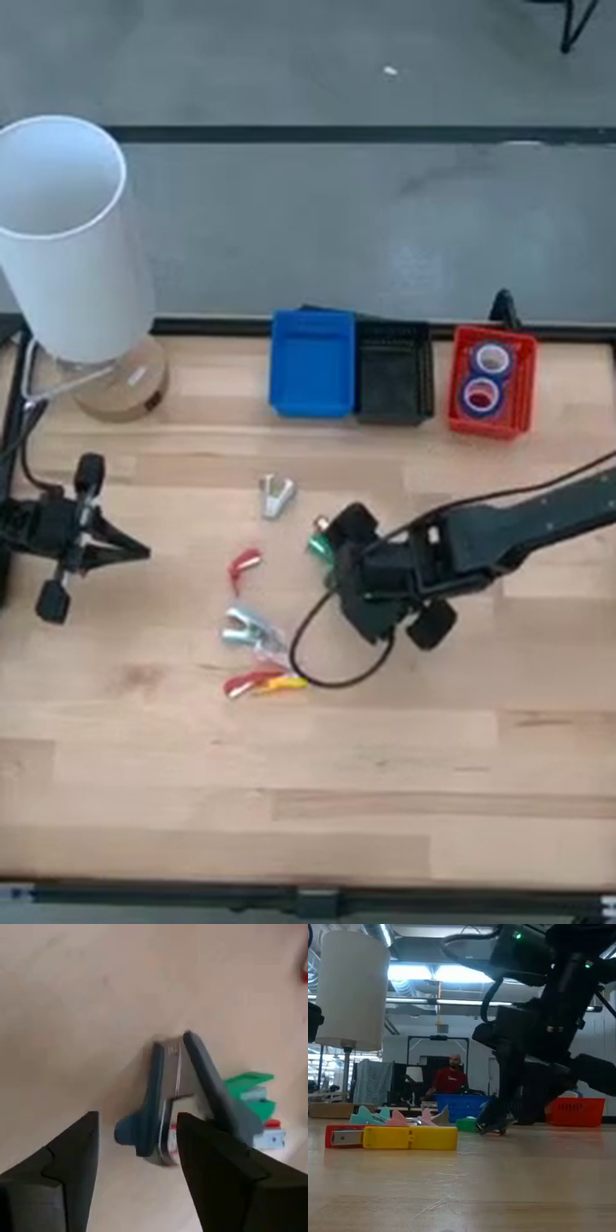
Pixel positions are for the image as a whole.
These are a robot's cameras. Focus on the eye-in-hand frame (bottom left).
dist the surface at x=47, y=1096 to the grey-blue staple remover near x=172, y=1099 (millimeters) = 52
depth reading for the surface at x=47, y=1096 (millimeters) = 108
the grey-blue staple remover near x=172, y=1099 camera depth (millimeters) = 121
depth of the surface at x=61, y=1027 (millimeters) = 105
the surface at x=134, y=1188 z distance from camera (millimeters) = 141
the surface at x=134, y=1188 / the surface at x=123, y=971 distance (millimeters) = 104
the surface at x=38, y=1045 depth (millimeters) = 102
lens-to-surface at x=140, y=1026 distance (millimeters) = 124
